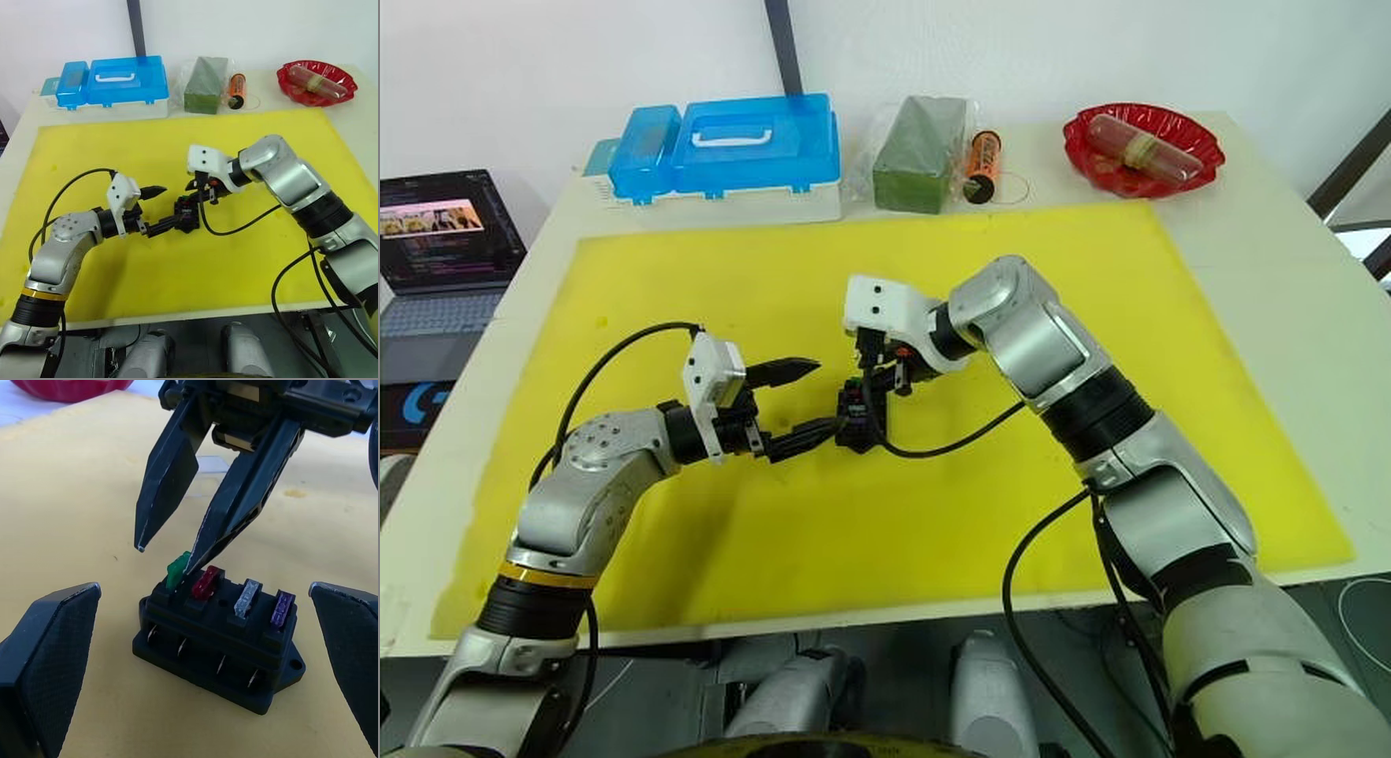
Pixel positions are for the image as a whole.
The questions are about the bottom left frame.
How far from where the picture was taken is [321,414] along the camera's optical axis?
119mm

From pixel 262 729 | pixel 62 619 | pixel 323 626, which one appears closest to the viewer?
pixel 62 619

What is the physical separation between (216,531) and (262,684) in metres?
0.07

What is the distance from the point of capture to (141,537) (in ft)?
0.45

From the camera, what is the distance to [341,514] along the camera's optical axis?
27.3cm

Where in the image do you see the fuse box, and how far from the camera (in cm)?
(218,639), 12.8 cm

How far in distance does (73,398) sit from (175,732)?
1.874 ft

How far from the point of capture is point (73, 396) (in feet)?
1.70

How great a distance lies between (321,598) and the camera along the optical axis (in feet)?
0.32

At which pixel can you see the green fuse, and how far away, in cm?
[177, 570], 13.8 cm

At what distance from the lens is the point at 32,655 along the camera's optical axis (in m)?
0.06

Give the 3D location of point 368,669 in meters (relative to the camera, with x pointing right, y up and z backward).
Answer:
(0.043, -0.024, -0.075)

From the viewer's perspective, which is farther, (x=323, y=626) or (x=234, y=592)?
(x=234, y=592)

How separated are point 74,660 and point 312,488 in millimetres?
294

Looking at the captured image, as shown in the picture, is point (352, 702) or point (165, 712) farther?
point (165, 712)

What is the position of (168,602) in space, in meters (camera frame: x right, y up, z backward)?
(-0.009, -0.014, -0.134)

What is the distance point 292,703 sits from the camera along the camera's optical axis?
0.14 metres

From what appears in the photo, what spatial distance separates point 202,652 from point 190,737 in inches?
1.32

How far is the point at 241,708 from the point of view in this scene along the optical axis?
0.13m
